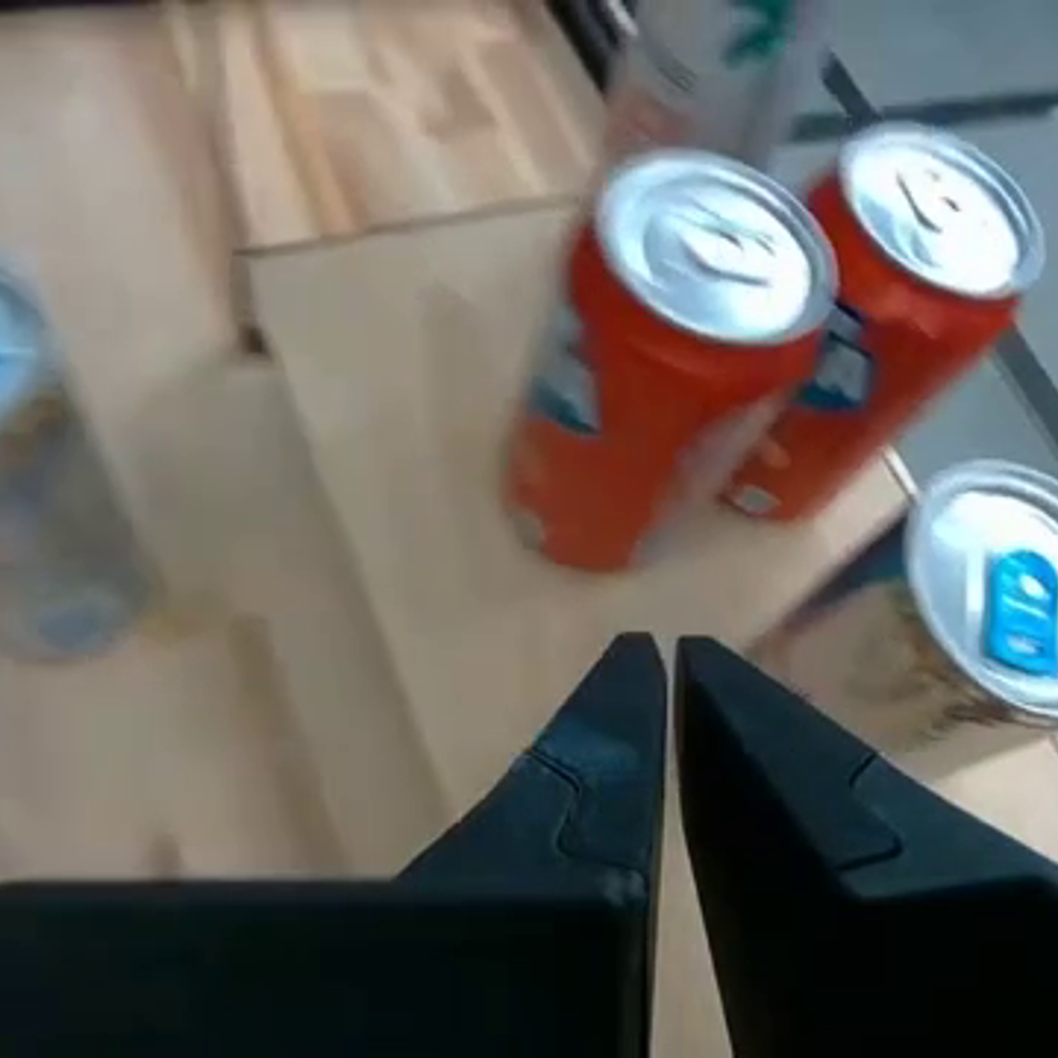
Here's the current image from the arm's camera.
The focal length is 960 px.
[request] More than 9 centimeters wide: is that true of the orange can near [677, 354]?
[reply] No.
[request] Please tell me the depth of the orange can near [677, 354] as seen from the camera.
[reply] ~20.8 centimeters.
